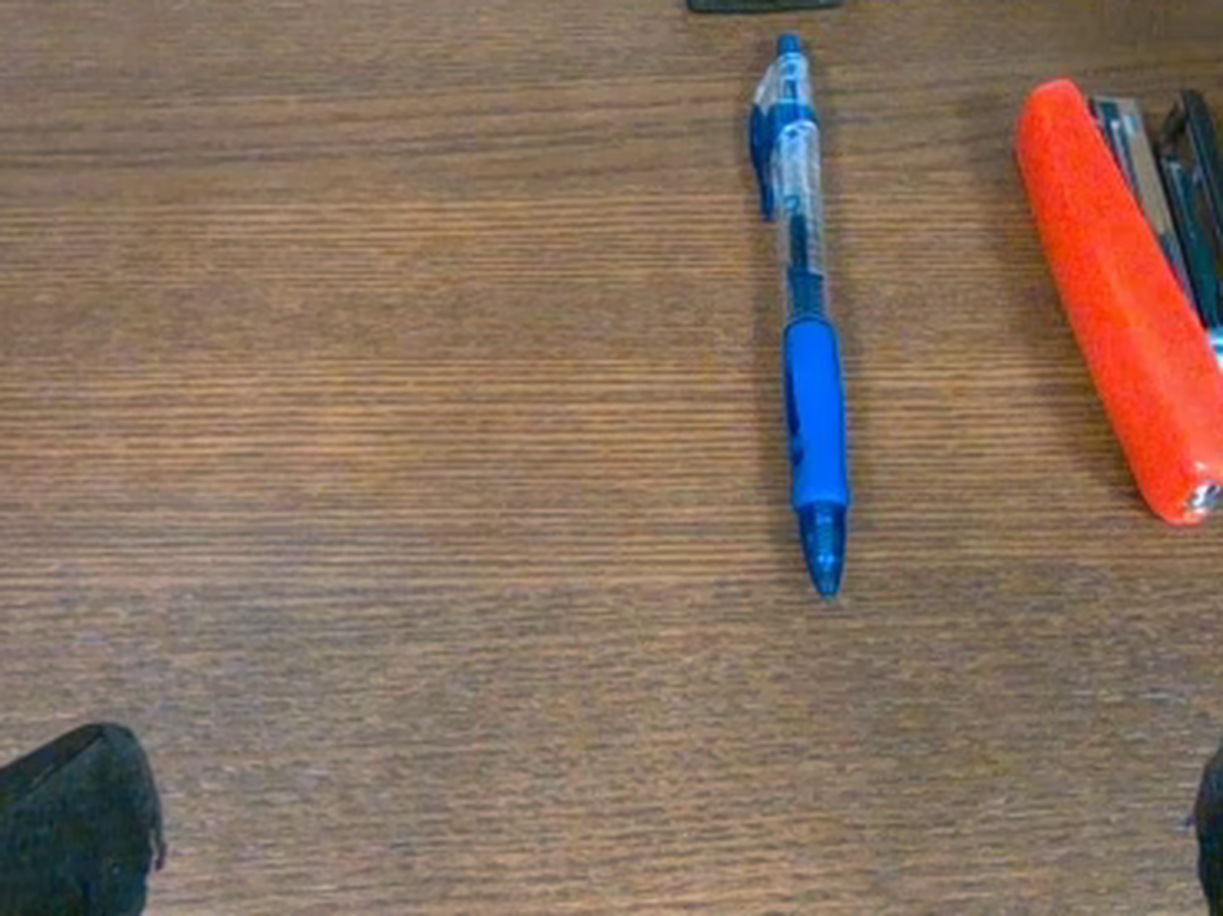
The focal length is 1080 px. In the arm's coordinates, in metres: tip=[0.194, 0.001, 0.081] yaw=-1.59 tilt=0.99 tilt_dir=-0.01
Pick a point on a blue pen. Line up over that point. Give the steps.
Blue pen: pixel (778, 127)
Spot straight below the gripper: (685, 893)
Gap right in the picture ≈ 0.020 m
Gap up in the picture ≈ 0.163 m
Picture right, in the arm's axes = (cos(yaw), sin(yaw)) = (cos(-1.59), sin(-1.59)) = (-0.019, -1.000)
Picture up, in the arm's axes = (-sin(yaw), cos(yaw)) = (1.000, -0.019)
Move = gap right * picture right + gap up * picture up = 0.020 * (-0.019, -1.000) + 0.163 * (1.000, -0.019) = (0.163, -0.023) m
Target = tip + move = (0.194, 0.001) + (0.163, -0.023) = (0.357, -0.022) m
Length of the move = sqrt(0.163^2 + (-0.023)^2) = 0.165 m
Already lined up (within 0.02 m)? 0.165 >= 0.02, so no
